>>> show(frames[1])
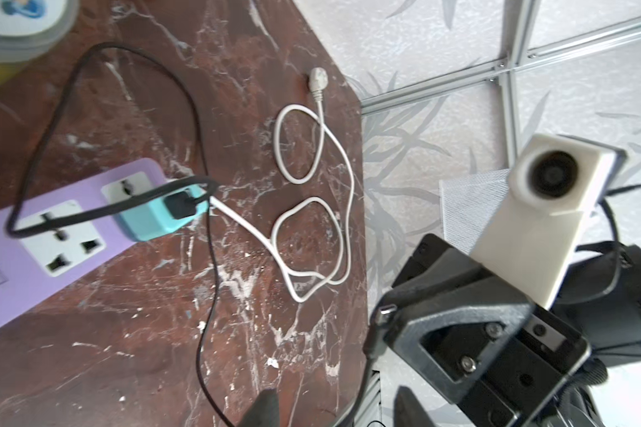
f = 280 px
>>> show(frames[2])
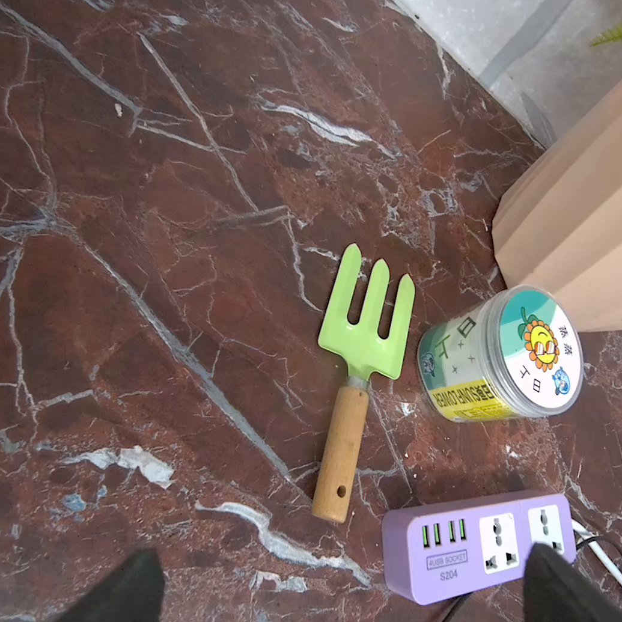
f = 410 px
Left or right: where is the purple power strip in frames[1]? Left.
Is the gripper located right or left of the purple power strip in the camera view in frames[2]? Left.
